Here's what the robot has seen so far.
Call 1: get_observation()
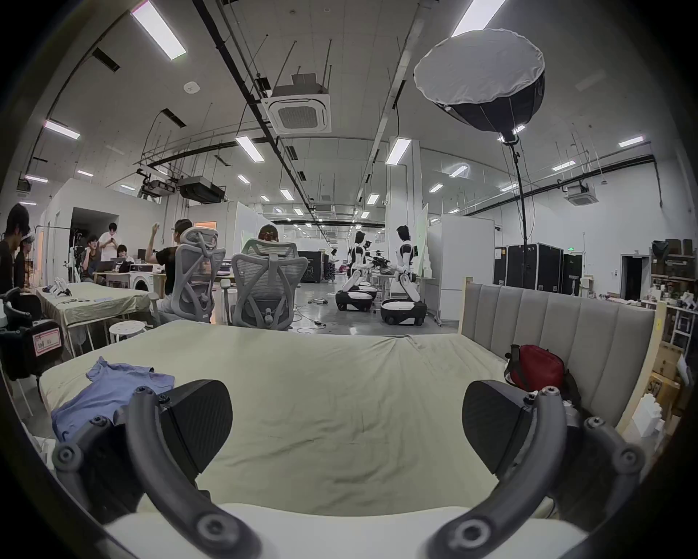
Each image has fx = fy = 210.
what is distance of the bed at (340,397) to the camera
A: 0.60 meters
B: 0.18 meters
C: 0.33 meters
A: 0.60 meters
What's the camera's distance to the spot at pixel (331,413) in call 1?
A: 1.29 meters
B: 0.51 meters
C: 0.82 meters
B: 0.51 meters
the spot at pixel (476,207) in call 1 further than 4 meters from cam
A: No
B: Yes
B: Yes
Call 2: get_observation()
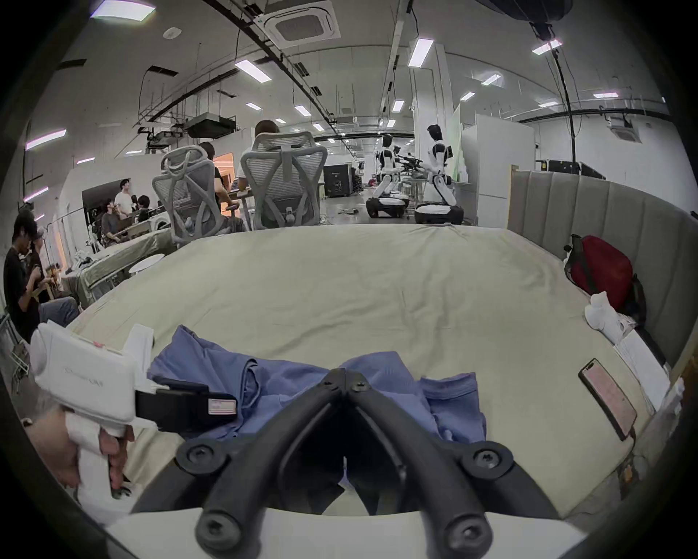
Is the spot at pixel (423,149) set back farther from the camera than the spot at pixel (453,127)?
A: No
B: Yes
B: Yes
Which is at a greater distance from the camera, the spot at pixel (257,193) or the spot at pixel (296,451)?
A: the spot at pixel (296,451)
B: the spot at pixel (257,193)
B: the spot at pixel (257,193)
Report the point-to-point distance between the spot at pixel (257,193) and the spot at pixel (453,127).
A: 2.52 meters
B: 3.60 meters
B: 3.60 meters
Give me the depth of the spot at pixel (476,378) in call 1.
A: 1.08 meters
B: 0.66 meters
B: 0.66 meters
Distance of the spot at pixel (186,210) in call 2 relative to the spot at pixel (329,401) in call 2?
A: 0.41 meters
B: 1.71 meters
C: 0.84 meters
B: 1.71 meters
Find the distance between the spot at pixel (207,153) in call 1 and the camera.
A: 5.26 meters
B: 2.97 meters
A: 5.26 meters
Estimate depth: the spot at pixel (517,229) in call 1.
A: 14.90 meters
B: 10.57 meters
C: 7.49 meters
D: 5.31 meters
D: 5.31 meters
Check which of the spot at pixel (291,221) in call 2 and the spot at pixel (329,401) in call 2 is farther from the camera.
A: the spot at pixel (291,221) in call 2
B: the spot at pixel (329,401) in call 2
A: the spot at pixel (291,221) in call 2
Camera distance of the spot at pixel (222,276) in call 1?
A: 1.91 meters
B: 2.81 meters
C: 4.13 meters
A: 1.91 meters
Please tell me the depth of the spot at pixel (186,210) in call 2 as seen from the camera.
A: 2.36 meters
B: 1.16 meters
B: 1.16 meters
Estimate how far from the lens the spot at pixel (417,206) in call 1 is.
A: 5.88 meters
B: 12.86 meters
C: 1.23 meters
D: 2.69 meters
A: 5.88 meters
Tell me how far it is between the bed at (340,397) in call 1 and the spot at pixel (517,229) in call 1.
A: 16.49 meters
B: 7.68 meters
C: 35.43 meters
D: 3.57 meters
B: 7.68 meters
